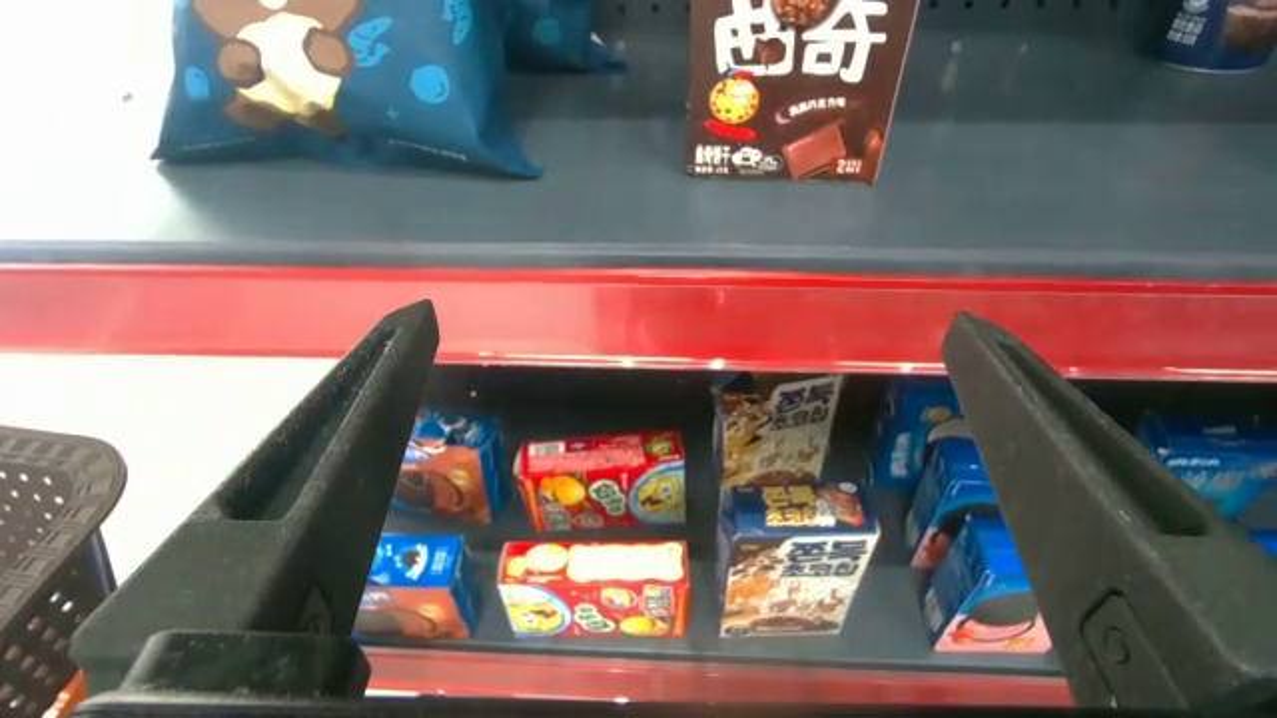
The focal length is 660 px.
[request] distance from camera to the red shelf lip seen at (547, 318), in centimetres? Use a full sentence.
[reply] From the lens, the red shelf lip seen at (547, 318) is about 28.1 centimetres away.
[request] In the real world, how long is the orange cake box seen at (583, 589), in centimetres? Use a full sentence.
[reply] The estimate for the length of the orange cake box seen at (583, 589) is 15.3 centimetres.
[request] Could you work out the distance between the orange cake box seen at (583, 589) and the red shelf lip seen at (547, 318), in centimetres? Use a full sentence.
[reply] In the real scene, the orange cake box seen at (583, 589) and the red shelf lip seen at (547, 318) are separated by 31.6 centimetres, point to point.
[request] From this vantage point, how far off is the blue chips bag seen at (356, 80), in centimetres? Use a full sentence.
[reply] Relative to the camera, the blue chips bag seen at (356, 80) sits at a depth of 28.7 centimetres.
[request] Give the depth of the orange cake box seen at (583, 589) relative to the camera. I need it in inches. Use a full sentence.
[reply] The orange cake box seen at (583, 589) lies at roughly 20.7 inches from the camera.
